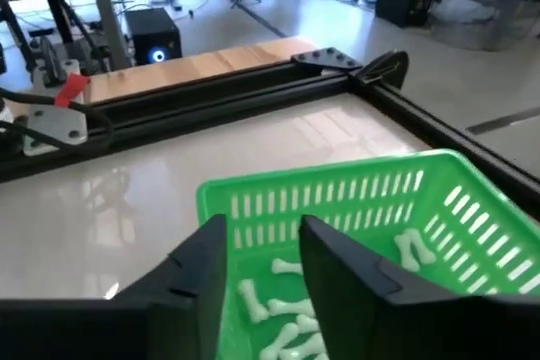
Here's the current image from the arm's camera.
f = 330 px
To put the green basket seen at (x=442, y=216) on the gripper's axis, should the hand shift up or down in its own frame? down
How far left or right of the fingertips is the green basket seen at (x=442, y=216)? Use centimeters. right 10.9
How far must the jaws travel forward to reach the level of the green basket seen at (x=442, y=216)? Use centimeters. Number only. 7.5
